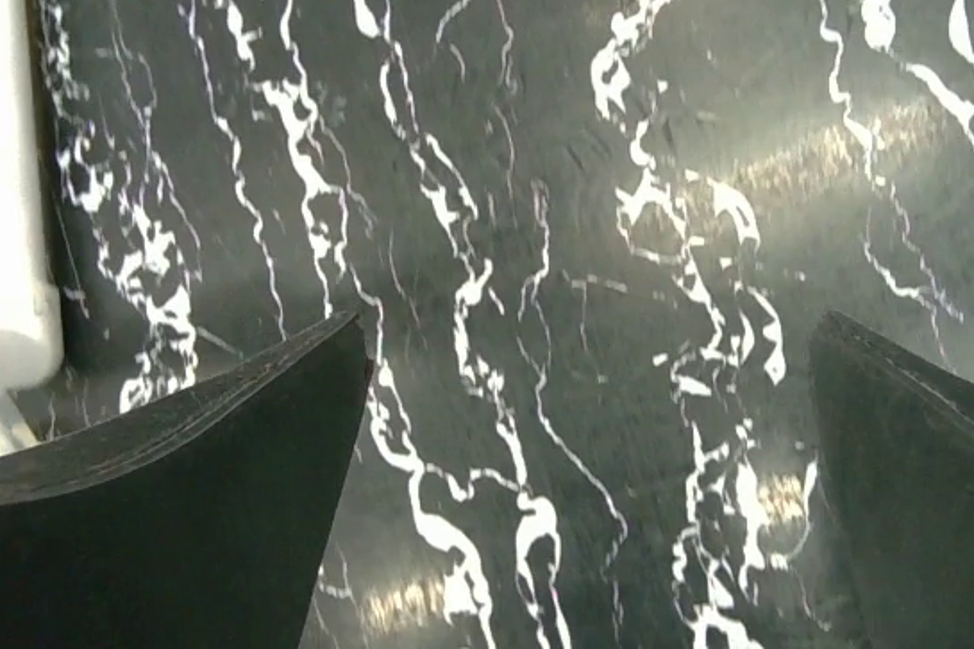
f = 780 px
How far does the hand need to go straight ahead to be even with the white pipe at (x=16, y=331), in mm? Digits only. 123
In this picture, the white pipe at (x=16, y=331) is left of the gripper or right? left
